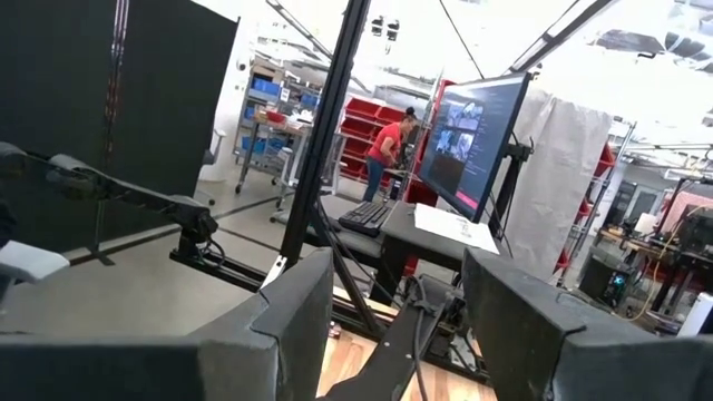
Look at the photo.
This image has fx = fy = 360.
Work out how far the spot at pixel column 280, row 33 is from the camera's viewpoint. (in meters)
5.141
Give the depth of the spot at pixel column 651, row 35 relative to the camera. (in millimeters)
3080
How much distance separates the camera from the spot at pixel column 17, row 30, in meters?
1.579
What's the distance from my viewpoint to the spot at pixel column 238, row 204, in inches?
156.0
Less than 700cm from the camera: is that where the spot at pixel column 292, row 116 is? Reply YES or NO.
YES
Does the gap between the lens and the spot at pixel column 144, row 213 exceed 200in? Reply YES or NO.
NO
